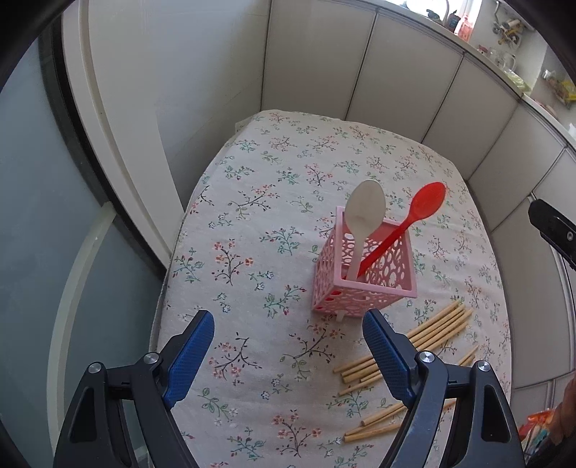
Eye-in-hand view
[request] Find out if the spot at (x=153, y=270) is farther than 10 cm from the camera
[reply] Yes
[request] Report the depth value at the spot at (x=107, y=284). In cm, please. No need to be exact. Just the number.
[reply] 15
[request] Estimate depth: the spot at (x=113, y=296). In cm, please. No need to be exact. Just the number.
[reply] 16
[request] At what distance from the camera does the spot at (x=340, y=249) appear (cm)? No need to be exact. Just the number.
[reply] 18
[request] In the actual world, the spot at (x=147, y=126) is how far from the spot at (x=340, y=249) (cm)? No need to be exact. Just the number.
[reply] 20
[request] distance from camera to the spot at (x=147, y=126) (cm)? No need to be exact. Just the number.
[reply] 15
